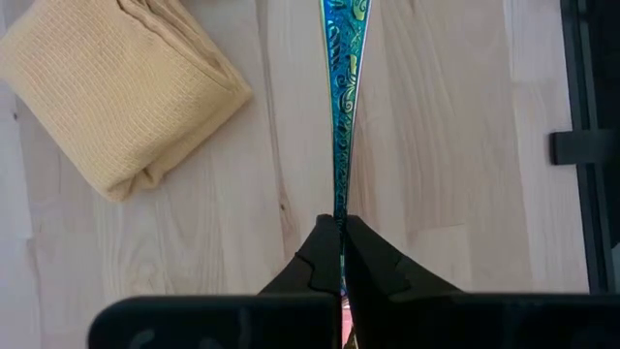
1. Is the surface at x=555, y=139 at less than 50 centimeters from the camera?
Yes
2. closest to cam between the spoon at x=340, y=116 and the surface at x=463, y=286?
spoon at x=340, y=116
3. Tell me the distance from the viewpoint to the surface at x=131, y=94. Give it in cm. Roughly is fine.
18
